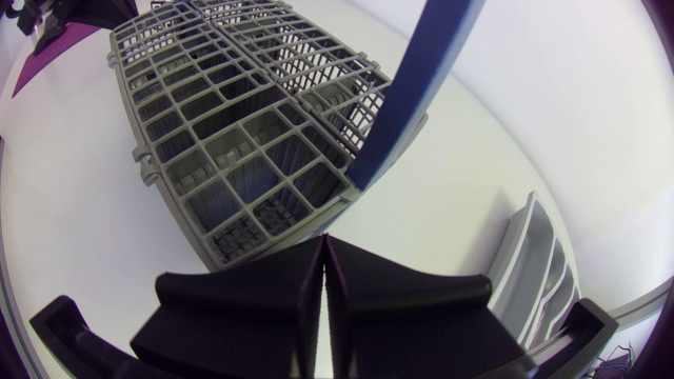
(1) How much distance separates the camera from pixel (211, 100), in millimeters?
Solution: Roughly 112 mm from the viewpoint.
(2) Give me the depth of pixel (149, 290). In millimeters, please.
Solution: Around 141 mm.
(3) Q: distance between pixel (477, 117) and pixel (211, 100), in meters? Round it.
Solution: Around 0.49 m, point to point.
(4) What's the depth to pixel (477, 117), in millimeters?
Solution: Somewhere near 418 mm.
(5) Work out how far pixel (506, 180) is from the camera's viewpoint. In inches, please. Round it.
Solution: Approximately 14 in.
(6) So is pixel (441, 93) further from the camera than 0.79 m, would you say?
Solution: no
